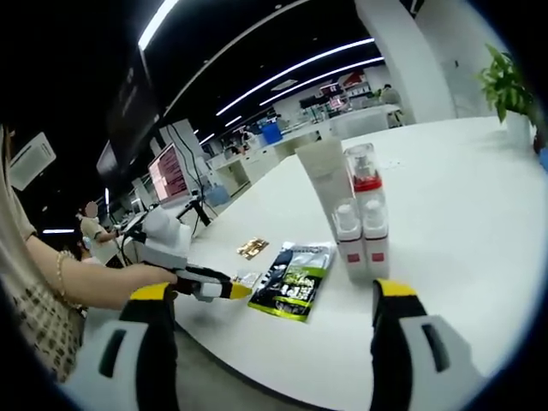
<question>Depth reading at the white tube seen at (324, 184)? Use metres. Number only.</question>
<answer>0.225</answer>
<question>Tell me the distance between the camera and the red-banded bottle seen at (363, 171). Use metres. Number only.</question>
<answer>0.191</answer>
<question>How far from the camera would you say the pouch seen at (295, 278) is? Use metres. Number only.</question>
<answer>0.274</answer>
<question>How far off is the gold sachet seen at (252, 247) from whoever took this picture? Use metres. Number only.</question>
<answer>0.428</answer>
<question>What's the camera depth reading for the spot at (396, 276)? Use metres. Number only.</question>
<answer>0.188</answer>
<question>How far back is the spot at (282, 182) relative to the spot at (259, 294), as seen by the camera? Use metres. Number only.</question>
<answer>0.499</answer>
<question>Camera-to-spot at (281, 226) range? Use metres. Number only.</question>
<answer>0.456</answer>
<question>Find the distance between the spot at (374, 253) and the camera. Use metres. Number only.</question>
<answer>0.178</answer>
